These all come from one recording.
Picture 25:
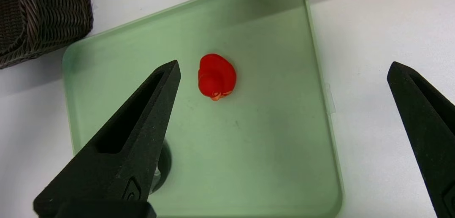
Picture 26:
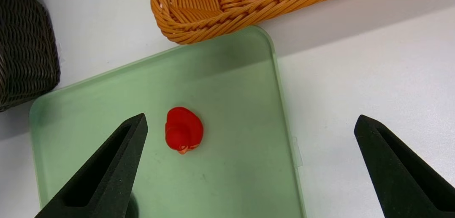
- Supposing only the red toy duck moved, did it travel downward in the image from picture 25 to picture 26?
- yes
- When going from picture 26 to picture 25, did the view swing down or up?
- down
